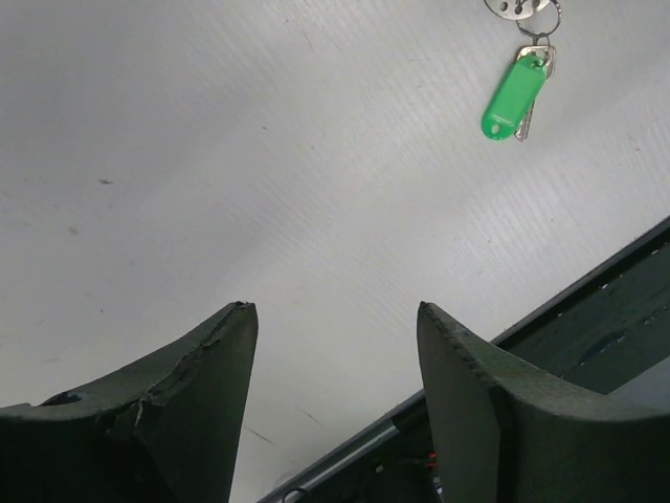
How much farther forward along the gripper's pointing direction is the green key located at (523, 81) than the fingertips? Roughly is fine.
Still 15 centimetres.
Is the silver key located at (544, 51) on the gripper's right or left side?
The silver key located at (544, 51)? right.
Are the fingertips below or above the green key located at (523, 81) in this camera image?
The fingertips appear below the green key located at (523, 81) in the camera image.
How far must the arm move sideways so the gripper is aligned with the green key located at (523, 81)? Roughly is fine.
I'd say 10 centimetres to the right.
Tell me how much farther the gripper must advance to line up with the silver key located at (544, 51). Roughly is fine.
Around 17 centimetres to go.
